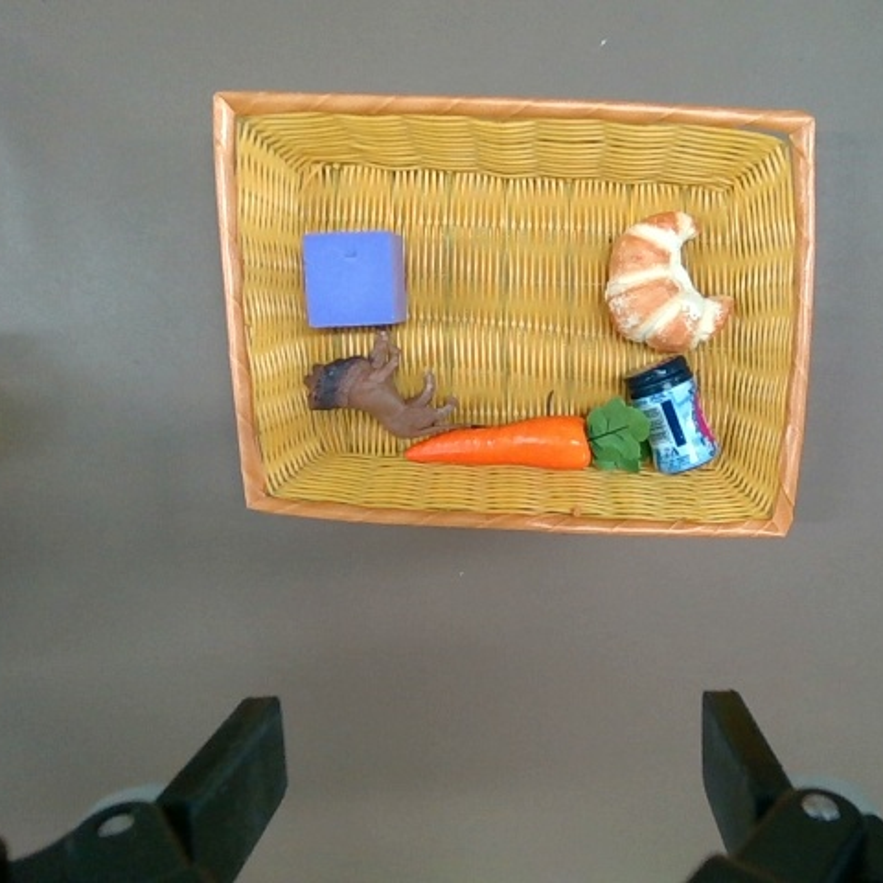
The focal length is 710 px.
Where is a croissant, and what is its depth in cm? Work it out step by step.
Pixel: (659, 311)
Edge pixels: (631, 229), (690, 348)
Size in pixels = √((690 − 631)² + (348 − 229)²) = 133 px
Physical size ≈ 9.3 cm
Depth = focal length × physical size ÷ size in pixels = 710 × 9.3 ÷ 133 = 49.6 cm
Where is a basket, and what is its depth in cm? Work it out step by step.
Pixel: (508, 197)
Edge pixels: (226, 306), (809, 322)
Size in pixels = √((809 − 226)² + (322 − 306)²) = 583 px
Physical size ≈ 39.4 cm
Depth = focal length × physical size ÷ size in pixels = 710 × 39.4 ÷ 583 = 48.0 cm
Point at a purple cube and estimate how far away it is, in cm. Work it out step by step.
Pixel: (352, 267)
Edge pixels: (306, 281), (404, 276)
Size in pixels = √((404 − 306)² + (281 − 276)²) = 98 px
Physical size ≈ 6.5 cm
Depth = focal length × physical size ÷ size in pixels = 710 × 6.5 ÷ 98 = 47.1 cm
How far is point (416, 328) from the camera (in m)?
0.542
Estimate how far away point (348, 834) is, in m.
0.607
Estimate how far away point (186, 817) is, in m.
0.112
